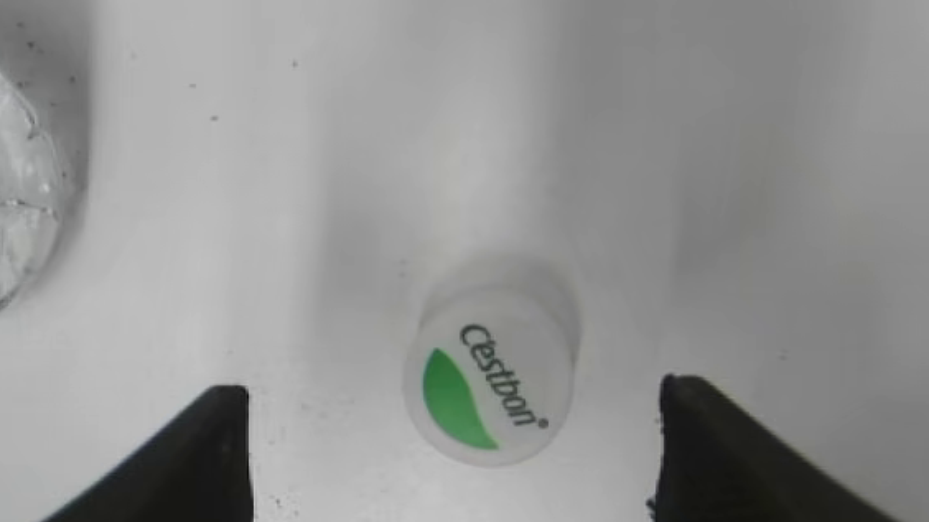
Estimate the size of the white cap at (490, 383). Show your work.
True size: about 3.3 cm
Opposite edges: (490, 287), (490, 465)
Size in the image = 465 - 287 = 178 px
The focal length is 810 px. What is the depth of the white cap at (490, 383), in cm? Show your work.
Depth = focal length * true size / size in the image = 810 * 3.3 / 178 = 15.0 cm
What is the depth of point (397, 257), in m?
0.156
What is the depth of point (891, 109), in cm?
14.0
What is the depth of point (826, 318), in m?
0.148
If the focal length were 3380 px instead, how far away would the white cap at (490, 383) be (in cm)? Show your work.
Depth = focal length * true size / size in the image = 3380 * 3.3 / 178 = 62.7 cm
